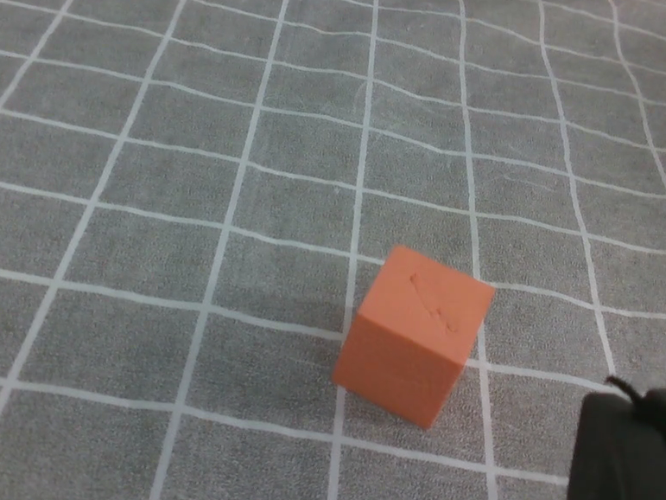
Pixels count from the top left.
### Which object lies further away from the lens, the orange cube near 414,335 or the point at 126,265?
The point at 126,265 is the farther one.

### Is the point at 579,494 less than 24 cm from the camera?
yes

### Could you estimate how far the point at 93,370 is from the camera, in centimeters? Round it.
23 cm or so.

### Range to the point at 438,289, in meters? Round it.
0.24 m from the camera.

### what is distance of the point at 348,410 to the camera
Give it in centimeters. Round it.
Close to 24 cm.

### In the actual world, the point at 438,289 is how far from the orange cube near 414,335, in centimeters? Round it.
Around 2 cm, point to point.

